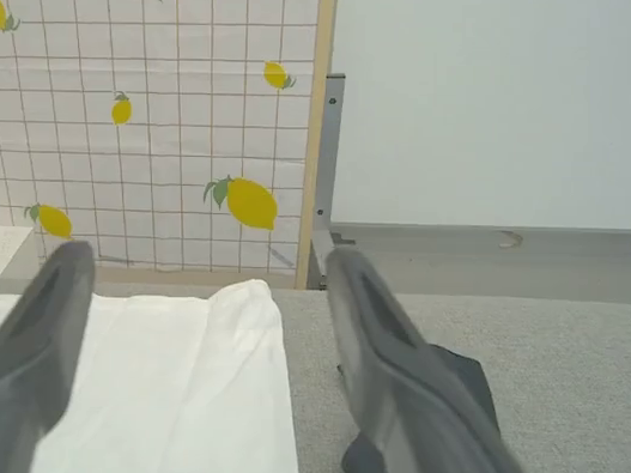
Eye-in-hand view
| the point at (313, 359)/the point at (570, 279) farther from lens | The point at (570, 279). |
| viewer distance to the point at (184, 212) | 95.9 cm. |
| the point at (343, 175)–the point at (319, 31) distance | 34.4 cm. |
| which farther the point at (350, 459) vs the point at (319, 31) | The point at (319, 31). |
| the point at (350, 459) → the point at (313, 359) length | 8.8 cm. |
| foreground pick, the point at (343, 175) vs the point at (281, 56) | The point at (281, 56). |
